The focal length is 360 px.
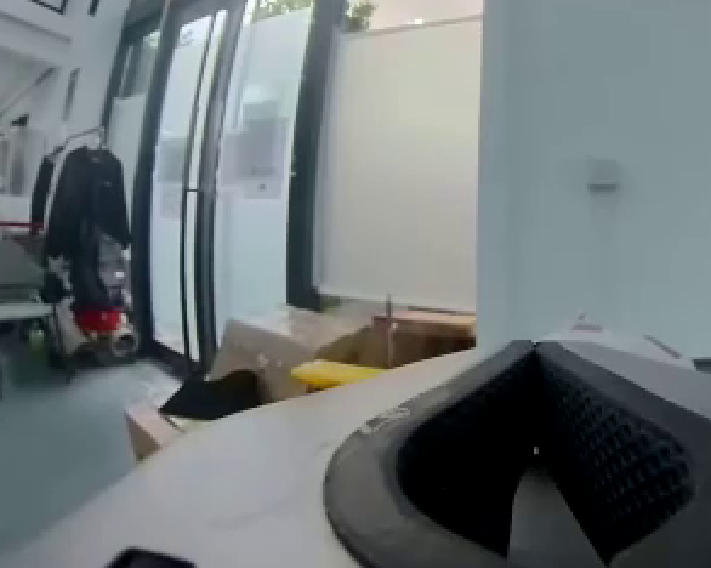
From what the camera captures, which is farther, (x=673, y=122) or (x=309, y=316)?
(x=309, y=316)

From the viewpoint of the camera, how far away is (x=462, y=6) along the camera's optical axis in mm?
1270

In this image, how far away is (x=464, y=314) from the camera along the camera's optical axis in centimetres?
149.4

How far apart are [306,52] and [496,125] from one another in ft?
4.101

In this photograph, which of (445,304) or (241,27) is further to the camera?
(241,27)

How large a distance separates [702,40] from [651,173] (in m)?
0.449

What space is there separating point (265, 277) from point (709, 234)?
1.986 m

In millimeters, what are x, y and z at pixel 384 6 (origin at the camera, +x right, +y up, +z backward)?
(32, 1314, -1510)

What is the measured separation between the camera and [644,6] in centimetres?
61.4

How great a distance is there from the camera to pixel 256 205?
6.795ft

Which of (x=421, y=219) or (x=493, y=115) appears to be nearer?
(x=493, y=115)

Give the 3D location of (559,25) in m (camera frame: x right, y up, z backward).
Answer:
(0.546, 0.748, -0.780)

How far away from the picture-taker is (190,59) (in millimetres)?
2434

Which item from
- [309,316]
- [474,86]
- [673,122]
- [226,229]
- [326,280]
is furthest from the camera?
[226,229]

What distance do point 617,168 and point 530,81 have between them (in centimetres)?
37.5

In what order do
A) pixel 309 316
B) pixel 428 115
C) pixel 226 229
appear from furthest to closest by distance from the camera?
pixel 226 229 → pixel 309 316 → pixel 428 115

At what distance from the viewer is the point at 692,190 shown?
675 millimetres

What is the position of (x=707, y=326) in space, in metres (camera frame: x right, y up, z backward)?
(0.905, -0.199, -0.732)

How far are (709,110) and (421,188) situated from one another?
113.4cm

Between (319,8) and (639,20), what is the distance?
160.2 centimetres

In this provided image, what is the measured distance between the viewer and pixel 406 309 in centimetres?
165.6

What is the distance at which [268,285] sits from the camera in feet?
6.921

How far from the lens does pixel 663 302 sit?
79.0 centimetres
